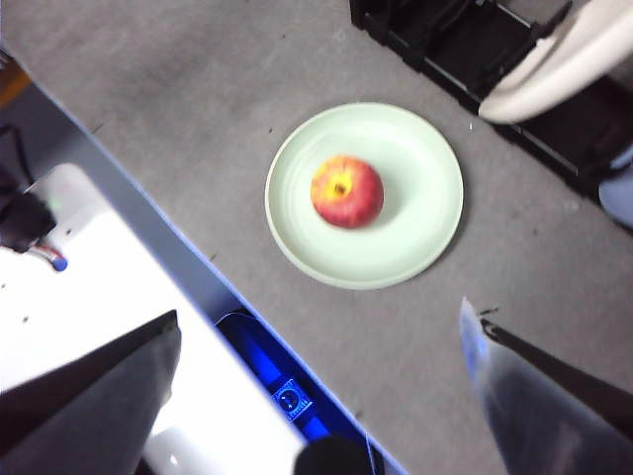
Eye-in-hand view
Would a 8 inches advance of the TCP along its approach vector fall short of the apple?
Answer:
yep
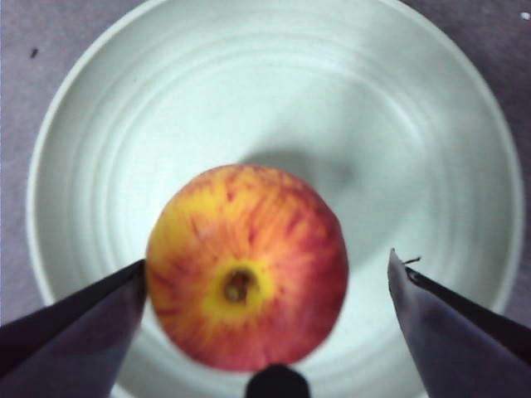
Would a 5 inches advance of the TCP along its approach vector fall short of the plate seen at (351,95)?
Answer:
nope
